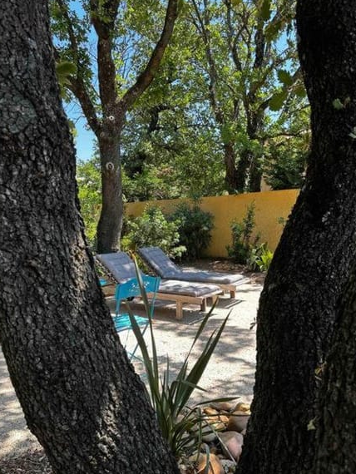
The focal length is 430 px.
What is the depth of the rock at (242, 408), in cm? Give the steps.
Opposite edges: (234, 408), (250, 408)
Physical size ~ 11.7 cm
Apparent size = 250 - 234 = 16 px
Distance = focal length * physical size / apparent size = 430 * 11.7 / 16 = 314.4 cm
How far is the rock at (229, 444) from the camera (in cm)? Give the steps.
Opposite edges: (235, 431), (235, 459)
Physical size ~ 17.1 cm
Apparent size = 459 - 431 = 28 px
Distance = focal length * physical size / apparent size = 430 * 17.1 / 28 = 262.6 cm
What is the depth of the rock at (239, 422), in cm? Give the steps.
Opposite edges: (228, 420), (247, 423)
Physical size ~ 12.8 cm
Apparent size = sqrt((247 - 228)**2 + (423 - 420)**2) = 19 px
Distance = focal length * physical size / apparent size = 430 * 12.8 / 19 = 289.7 cm
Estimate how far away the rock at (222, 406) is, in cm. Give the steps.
Opposite edges: (210, 405), (234, 407)
Physical size ~ 18.1 cm
Apparent size = sqrt((234 - 210)**2 + (407 - 405)**2) = 24 px
Distance = focal length * physical size / apparent size = 430 * 18.1 / 24 = 324.3 cm
